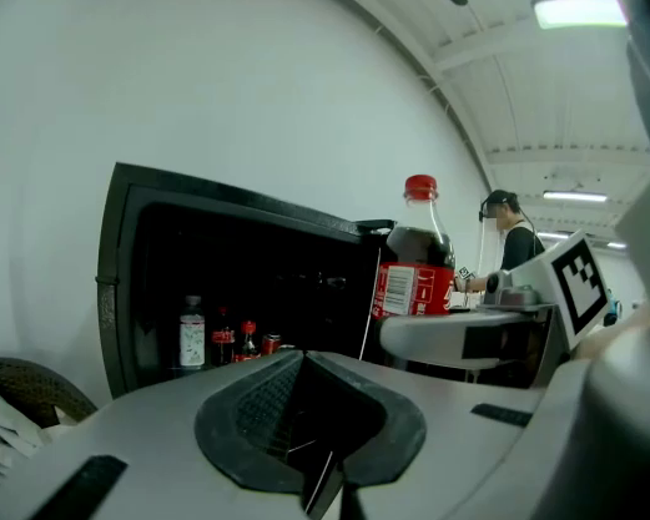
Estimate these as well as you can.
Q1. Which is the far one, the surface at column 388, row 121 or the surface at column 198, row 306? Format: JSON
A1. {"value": "surface at column 388, row 121"}

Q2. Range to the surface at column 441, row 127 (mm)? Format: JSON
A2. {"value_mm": 1440}

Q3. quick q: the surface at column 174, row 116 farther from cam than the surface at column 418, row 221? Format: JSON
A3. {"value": true}

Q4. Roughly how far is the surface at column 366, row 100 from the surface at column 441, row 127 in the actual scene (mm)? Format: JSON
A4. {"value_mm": 1129}

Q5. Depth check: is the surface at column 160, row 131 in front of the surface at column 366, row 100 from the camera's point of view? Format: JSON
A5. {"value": true}

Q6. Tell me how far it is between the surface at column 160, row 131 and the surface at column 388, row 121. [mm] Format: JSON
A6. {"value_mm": 1106}

